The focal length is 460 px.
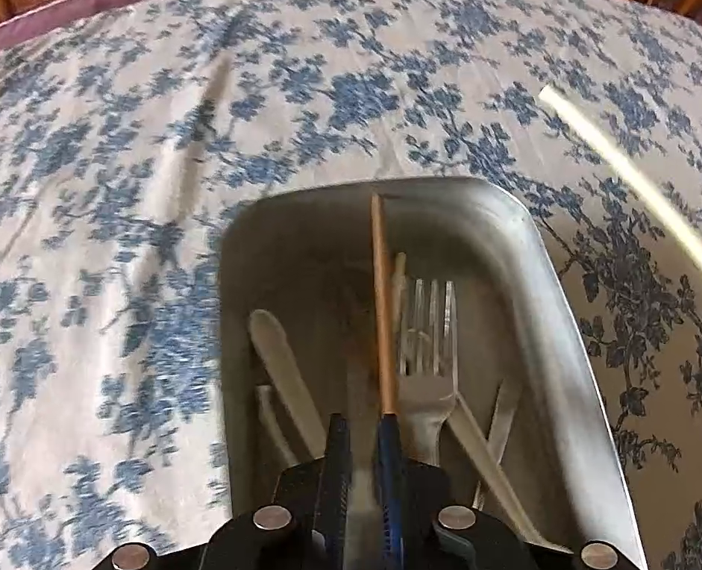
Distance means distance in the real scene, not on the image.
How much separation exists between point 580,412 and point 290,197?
0.442ft

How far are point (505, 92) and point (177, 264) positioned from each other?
25.7cm

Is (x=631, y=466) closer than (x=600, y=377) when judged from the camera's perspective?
Yes

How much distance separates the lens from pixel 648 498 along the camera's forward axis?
6.18 inches

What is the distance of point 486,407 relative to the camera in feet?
0.60

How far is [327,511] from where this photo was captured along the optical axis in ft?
0.27

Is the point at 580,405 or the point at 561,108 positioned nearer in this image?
the point at 580,405

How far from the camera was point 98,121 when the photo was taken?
0.981 feet

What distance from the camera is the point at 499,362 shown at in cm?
19.3

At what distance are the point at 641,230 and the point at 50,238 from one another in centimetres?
36.1

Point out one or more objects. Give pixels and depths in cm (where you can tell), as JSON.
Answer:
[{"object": "grey metal tray", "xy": [567, 330], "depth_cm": 14.7}, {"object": "brown chopstick", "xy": [382, 300]}, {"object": "fork", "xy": [429, 345], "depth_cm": 18.6}]

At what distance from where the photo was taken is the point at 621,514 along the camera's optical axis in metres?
0.11

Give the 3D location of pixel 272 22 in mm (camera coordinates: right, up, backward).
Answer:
(-74, 245, -372)

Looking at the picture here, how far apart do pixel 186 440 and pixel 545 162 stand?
258mm

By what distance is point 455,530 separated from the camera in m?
0.07

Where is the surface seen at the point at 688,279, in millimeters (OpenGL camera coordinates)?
(201, 7, -220)

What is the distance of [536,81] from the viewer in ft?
1.05

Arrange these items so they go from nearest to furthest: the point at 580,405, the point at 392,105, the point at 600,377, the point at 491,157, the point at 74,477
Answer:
the point at 580,405 → the point at 74,477 → the point at 600,377 → the point at 491,157 → the point at 392,105
